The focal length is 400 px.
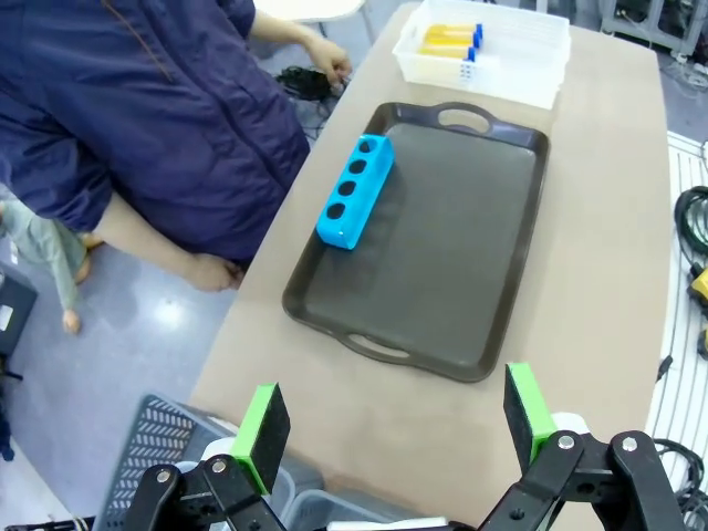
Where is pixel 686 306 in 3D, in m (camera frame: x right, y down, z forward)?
(0.577, 0.062, 0.533)

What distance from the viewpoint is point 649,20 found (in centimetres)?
148.4

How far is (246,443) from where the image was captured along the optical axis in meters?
0.102

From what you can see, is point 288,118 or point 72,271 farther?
point 72,271

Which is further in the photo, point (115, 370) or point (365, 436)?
point (115, 370)

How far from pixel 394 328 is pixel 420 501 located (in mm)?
221

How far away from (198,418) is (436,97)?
61.3cm

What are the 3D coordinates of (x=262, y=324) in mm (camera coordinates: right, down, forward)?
(-134, 75, 557)

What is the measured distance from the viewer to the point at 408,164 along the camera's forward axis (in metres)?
0.600

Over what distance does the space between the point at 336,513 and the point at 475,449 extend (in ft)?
0.608

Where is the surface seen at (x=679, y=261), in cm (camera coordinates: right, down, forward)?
(58.7, -1.8, 56.3)

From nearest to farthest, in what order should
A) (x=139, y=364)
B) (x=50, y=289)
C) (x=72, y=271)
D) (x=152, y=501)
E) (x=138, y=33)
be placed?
(x=152, y=501), (x=138, y=33), (x=139, y=364), (x=72, y=271), (x=50, y=289)

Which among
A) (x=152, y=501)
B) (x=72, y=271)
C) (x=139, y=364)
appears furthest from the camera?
(x=72, y=271)

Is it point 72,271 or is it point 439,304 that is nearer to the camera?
point 439,304

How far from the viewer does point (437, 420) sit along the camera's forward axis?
454 mm

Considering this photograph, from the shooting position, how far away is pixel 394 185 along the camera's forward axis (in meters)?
0.591

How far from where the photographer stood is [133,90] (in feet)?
1.432

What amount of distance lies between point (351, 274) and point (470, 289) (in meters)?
0.162

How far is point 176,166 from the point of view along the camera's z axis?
0.532 metres

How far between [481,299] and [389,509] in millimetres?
278

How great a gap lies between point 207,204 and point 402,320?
0.354 meters

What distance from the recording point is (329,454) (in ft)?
1.531

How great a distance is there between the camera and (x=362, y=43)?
2180mm
